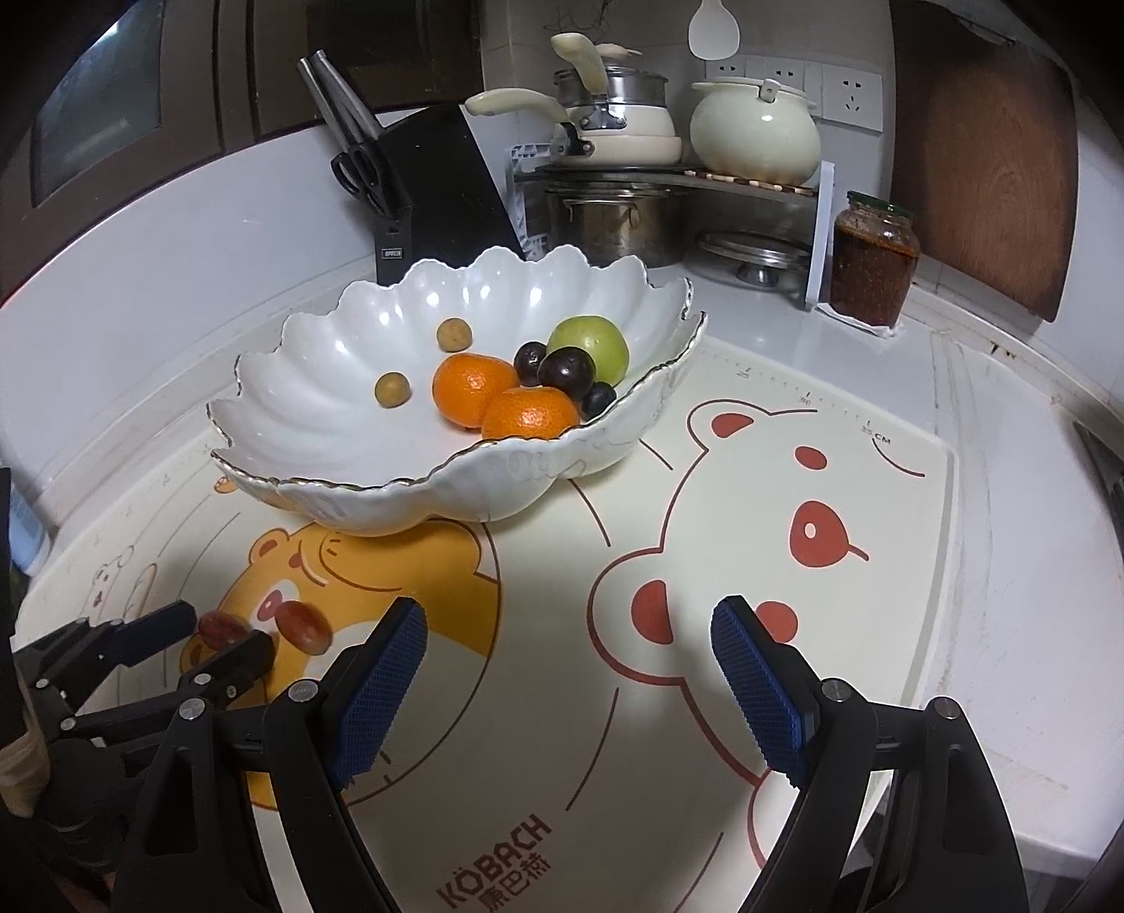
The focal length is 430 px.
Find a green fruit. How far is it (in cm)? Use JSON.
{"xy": [595, 334], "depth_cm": 22.7}
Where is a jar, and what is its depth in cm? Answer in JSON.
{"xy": [876, 242], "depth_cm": 30.1}
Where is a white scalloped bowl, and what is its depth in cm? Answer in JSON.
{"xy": [314, 448], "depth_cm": 22.9}
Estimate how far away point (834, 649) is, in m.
0.14
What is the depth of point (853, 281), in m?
0.35
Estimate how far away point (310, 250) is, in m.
0.38
